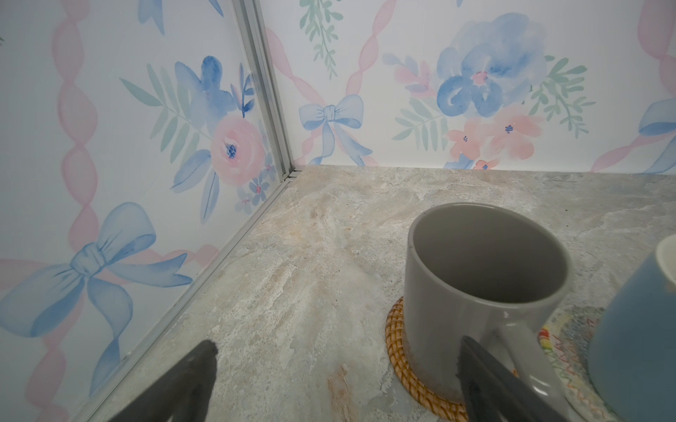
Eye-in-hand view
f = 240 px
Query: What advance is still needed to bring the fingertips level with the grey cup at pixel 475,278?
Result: 8.5 cm
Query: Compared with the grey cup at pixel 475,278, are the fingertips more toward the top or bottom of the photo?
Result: bottom
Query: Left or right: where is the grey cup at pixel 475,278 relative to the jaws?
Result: right
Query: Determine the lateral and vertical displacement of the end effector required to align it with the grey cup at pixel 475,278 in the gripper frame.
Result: 11.6 cm right / 3.8 cm down
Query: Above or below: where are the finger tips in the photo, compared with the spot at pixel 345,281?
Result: below
